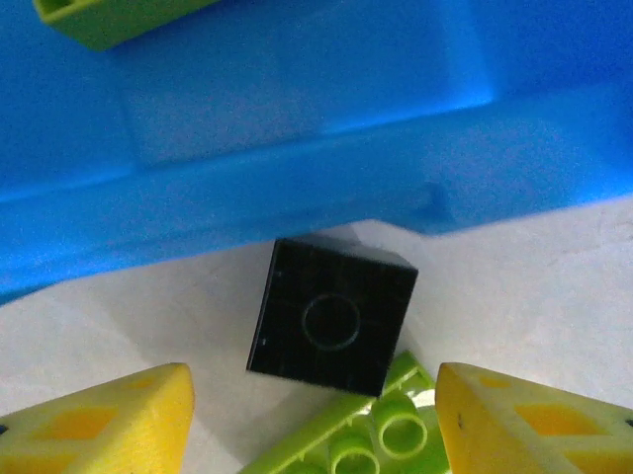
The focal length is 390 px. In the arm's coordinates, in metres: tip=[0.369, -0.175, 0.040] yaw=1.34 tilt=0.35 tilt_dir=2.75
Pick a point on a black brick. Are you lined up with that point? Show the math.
Black brick: at (331, 318)
Spot straight below the gripper: (314, 385)
Offset right in the picture: about 0.004 m
Offset up in the picture: about 0.017 m
Picture right, in the arm's axes = (cos(yaw), sin(yaw)) = (cos(1.34), sin(1.34)) = (0.229, 0.973)
Picture up, in the arm's axes = (-sin(yaw), cos(yaw)) = (-0.973, 0.229)
Move = offset right * picture right + offset up * picture up = 0.004 * (0.229, 0.973) + 0.017 * (-0.973, 0.229) = (-0.016, 0.008) m
Goal = tip + move = (0.369, -0.175) + (-0.016, 0.008) = (0.353, -0.167) m
Distance to move = sqrt((-0.016)^2 + 0.008^2) = 0.018 m
Lined up (within 0.02 m)? 0.018 < 0.02, so yes
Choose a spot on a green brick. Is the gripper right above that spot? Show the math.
Green brick: at (371, 438)
Spot straight below the gripper: (314, 385)
Offset right in the picture: about 0.016 m
Offset up in the picture: about -0.022 m
Picture right, in the arm's axes = (cos(yaw), sin(yaw)) = (cos(1.34), sin(1.34)) = (0.229, 0.973)
Picture up, in the arm's axes = (-sin(yaw), cos(yaw)) = (-0.973, 0.229)
Move = offset right * picture right + offset up * picture up = 0.016 * (0.229, 0.973) + (-0.022) * (-0.973, 0.229) = (0.025, 0.011) m
Goal = tip + move = (0.369, -0.175) + (0.025, 0.011) = (0.394, -0.164) m
Distance to move = sqrt(0.025^2 + 0.011^2) = 0.027 m
Lined up (within 0.02 m)? 0.027 >= 0.02, so no
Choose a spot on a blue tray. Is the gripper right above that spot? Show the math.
Blue tray: at (298, 189)
Spot straight below the gripper: (314, 385)
Offset right in the picture: about -0.004 m
Offset up in the picture: about 0.045 m
Picture right, in the arm's axes = (cos(yaw), sin(yaw)) = (cos(1.34), sin(1.34)) = (0.229, 0.973)
Picture up, in the arm's axes = (-sin(yaw), cos(yaw)) = (-0.973, 0.229)
Move = offset right * picture right + offset up * picture up = -0.004 * (0.229, 0.973) + 0.045 * (-0.973, 0.229) = (-0.045, 0.006) m
Goal = tip + move = (0.369, -0.175) + (-0.045, 0.006) = (0.324, -0.169) m
Distance to move = sqrt((-0.045)^2 + 0.006^2) = 0.045 m
Lined up (within 0.02 m)? 0.045 >= 0.02, so no
